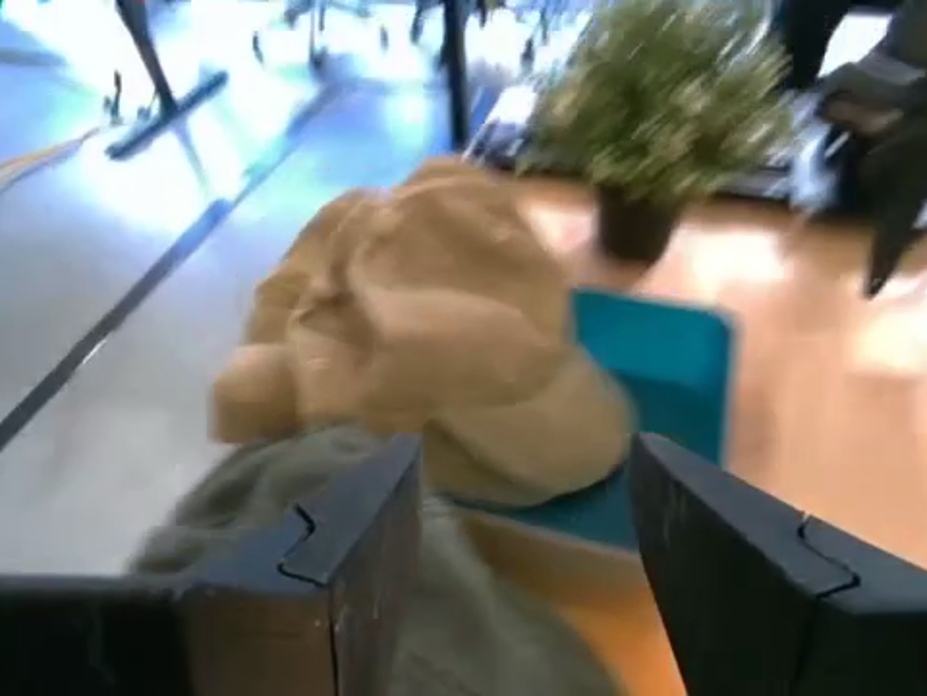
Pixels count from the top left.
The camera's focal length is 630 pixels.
What lateral correction lines the TCP up with the tan hat at (414, 331)?
=> left by 32 millimeters
Suppose you drive the end effector forward by 350 millimeters. Would you still come up short of the tan hat at (414, 331)? (Y/N)
=> N
